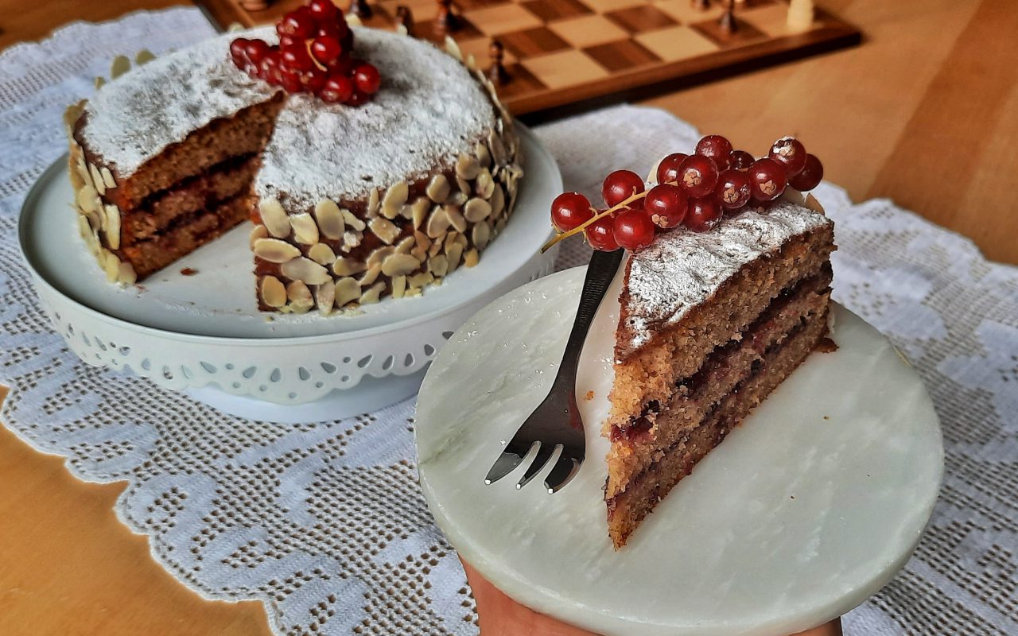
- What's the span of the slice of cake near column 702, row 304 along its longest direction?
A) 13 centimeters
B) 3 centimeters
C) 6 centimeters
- A
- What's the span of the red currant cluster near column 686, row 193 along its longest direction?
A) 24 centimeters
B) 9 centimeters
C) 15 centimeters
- B
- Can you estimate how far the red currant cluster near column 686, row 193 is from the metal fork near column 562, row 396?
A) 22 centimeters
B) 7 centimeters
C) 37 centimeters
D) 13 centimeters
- B
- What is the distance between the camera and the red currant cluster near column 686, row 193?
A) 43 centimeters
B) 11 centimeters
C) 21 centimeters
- A
